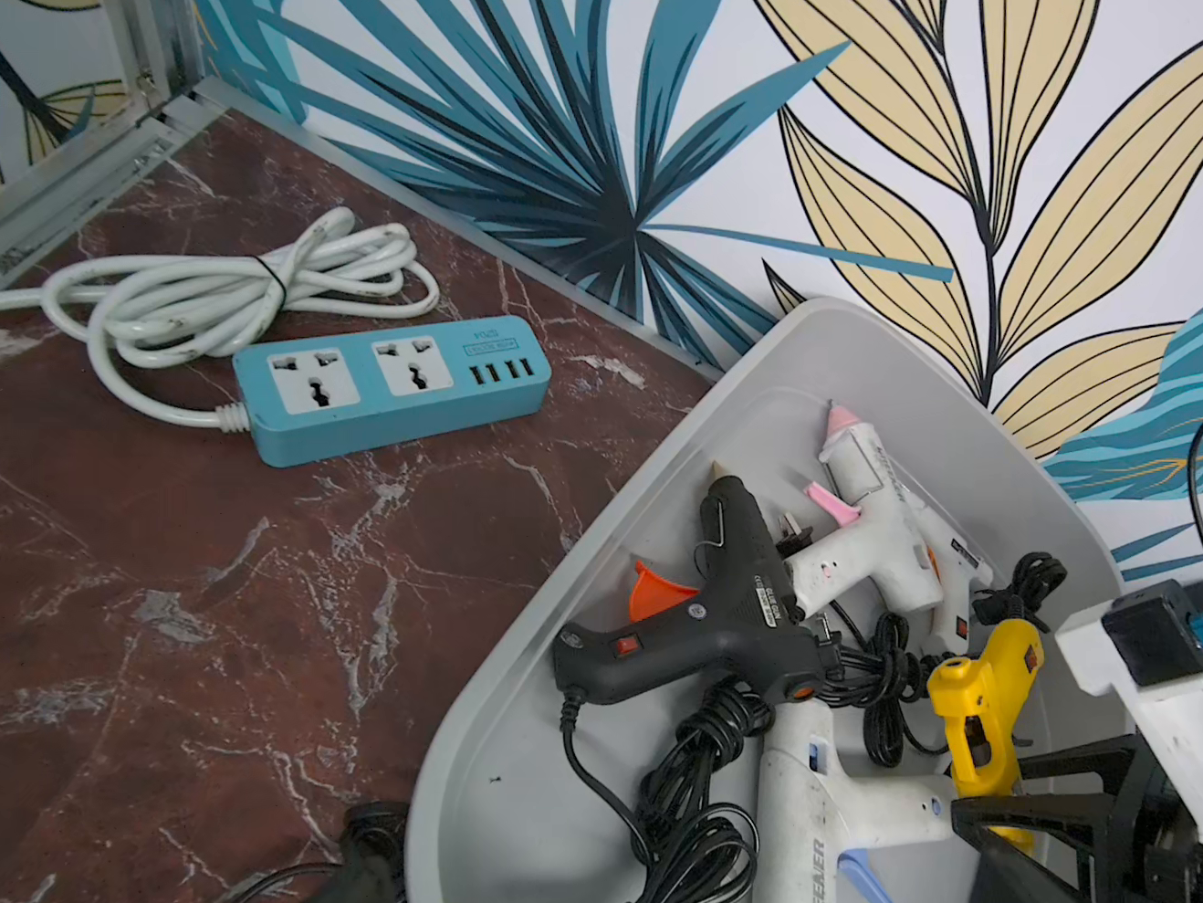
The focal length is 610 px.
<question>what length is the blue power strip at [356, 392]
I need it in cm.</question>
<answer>Approximately 15.7 centimetres.</answer>
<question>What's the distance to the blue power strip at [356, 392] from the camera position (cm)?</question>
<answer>Approximately 31.8 centimetres.</answer>
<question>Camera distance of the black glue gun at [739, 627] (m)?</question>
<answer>Approximately 0.330 metres.</answer>
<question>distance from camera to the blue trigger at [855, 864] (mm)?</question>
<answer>Approximately 339 millimetres.</answer>
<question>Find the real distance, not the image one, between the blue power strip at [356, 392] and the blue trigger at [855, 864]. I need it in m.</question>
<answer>Approximately 0.357 metres.</answer>
